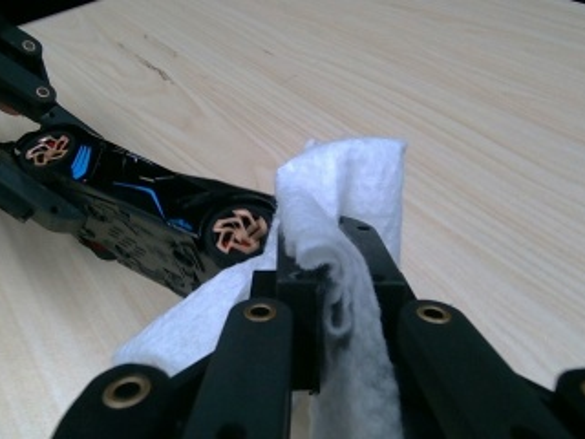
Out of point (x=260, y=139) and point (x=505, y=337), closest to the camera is point (x=505, y=337).
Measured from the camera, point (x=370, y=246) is 9.1 cm away.
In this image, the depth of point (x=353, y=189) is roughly 10.2 cm.
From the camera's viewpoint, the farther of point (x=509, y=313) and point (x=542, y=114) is point (x=542, y=114).
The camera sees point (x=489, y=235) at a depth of 19.8 cm.
